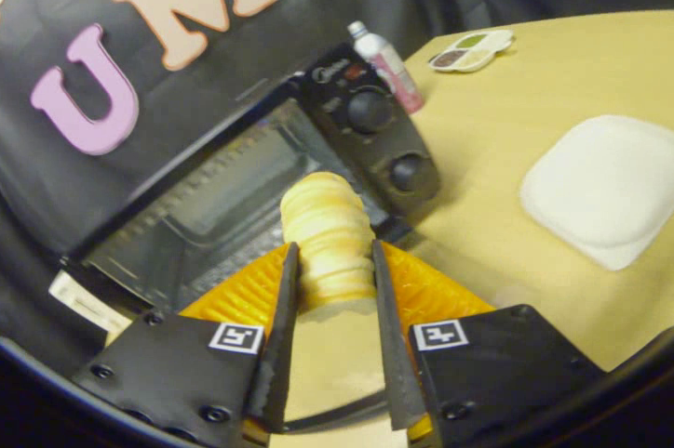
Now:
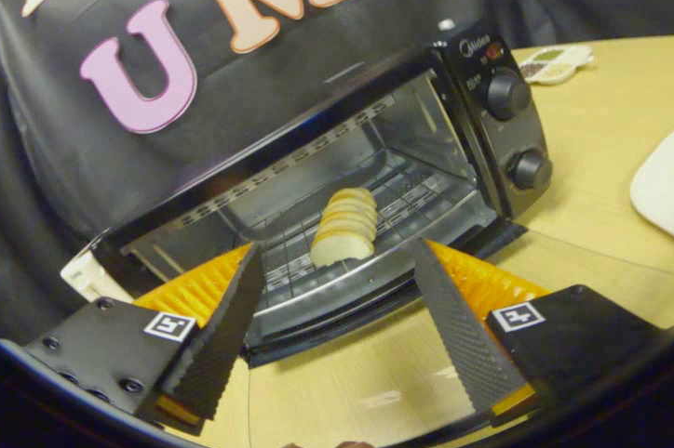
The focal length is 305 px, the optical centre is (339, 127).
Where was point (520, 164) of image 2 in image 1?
[396, 169]
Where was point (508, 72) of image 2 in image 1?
[371, 89]
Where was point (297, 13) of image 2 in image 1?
[223, 25]
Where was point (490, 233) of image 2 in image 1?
[383, 231]
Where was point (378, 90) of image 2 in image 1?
[240, 124]
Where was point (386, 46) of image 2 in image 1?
[311, 47]
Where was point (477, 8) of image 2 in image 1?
[403, 0]
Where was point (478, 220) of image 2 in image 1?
[372, 219]
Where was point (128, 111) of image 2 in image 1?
[80, 135]
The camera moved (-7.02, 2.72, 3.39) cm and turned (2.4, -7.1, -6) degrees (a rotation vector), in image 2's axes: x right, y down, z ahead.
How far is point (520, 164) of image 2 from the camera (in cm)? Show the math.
In image 1: (396, 169)
Lens distortion: too large to triangulate
Depth ~ 21.6 cm
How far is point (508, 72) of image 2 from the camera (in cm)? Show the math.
In image 1: (371, 89)
Lens distortion: too large to triangulate
Depth ~ 20.2 cm
